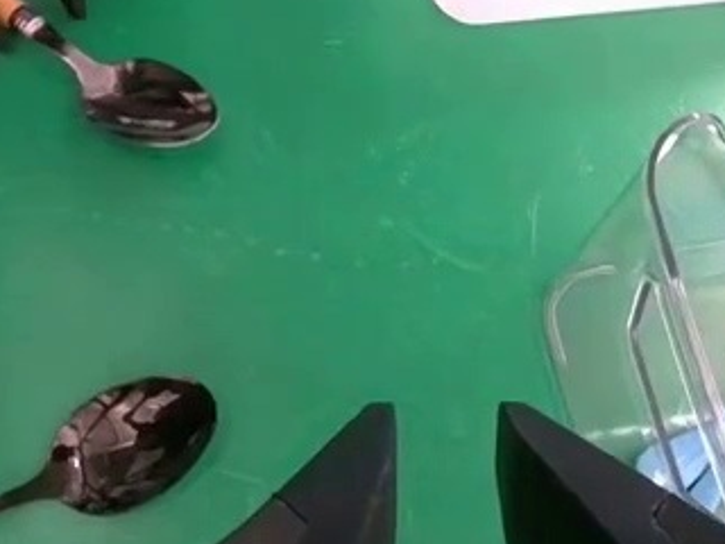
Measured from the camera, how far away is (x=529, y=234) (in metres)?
0.324

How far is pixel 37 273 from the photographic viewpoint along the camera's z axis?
0.919 feet

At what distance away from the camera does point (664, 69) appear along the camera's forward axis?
37.3cm

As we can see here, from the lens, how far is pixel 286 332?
0.948 ft

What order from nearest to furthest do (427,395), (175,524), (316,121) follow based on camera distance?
(175,524), (427,395), (316,121)

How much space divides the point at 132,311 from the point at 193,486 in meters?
0.069

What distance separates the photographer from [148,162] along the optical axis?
304mm

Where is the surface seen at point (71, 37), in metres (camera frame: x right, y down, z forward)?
(-0.121, -0.098, 0.319)

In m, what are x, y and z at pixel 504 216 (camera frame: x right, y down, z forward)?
(0.062, -0.024, 0.325)

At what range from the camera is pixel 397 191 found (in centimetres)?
32.0

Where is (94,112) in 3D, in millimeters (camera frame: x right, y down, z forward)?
(-103, -61, 293)

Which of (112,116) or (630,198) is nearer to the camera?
(112,116)

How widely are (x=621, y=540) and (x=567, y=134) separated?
1.000ft

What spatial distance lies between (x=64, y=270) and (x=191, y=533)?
0.356 ft

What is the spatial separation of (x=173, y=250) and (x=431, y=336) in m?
0.108

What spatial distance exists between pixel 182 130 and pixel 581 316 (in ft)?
0.595

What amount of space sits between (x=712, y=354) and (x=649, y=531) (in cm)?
28.3

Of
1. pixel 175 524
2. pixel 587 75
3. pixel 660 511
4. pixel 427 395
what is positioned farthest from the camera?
pixel 587 75

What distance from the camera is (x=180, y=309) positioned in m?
0.285

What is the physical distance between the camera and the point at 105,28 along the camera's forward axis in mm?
324

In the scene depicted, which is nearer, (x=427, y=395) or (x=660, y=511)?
(x=660, y=511)

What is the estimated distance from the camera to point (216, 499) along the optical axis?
262 mm

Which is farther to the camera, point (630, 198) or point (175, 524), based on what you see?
point (630, 198)
